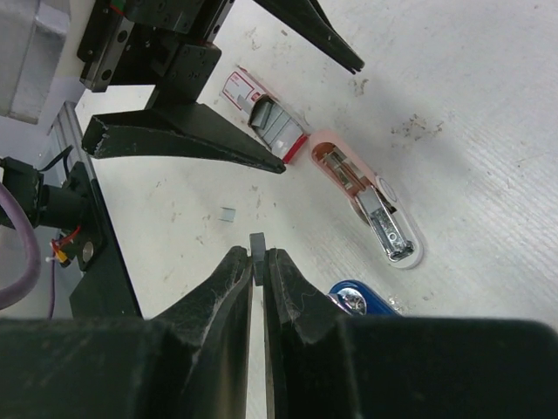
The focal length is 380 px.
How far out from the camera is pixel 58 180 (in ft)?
2.270

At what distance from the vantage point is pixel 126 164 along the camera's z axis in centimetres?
54.8

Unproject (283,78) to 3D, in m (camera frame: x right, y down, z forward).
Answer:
(0.004, -0.133, 0.383)

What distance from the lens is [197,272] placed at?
0.403 metres

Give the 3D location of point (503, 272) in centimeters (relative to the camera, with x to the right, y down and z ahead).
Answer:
(13.6, 3.8, 23.3)

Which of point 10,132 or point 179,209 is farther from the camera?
point 10,132

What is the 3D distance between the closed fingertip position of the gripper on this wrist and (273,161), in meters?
0.106

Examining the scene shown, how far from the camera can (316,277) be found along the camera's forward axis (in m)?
0.313

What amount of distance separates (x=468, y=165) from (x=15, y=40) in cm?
25.5

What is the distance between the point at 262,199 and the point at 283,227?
4.0 centimetres

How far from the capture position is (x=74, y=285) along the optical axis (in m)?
0.568

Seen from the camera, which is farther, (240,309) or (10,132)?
(10,132)

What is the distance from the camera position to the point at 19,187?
490mm

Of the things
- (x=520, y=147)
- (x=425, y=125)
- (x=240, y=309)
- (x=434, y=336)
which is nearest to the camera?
(x=434, y=336)

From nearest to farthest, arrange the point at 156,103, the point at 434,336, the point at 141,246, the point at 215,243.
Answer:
the point at 434,336
the point at 156,103
the point at 215,243
the point at 141,246

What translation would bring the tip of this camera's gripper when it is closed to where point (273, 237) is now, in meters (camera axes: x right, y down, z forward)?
(0.003, 0.008, 0.199)

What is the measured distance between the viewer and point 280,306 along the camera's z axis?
0.284 feet

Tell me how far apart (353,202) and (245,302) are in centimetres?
19.7

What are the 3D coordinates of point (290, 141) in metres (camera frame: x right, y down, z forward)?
(0.010, -0.060, 0.340)

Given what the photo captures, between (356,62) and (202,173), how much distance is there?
0.852 feet

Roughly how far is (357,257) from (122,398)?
0.275m

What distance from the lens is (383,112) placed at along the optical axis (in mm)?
305

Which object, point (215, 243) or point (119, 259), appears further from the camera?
point (119, 259)

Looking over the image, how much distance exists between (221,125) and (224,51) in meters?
0.254

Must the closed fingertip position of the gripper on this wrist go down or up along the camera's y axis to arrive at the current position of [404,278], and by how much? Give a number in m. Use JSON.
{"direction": "down", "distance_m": 0.030}

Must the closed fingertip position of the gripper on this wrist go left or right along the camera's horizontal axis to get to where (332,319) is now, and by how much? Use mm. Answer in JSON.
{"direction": "right", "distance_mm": 20}

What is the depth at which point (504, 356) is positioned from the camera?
1.28 inches
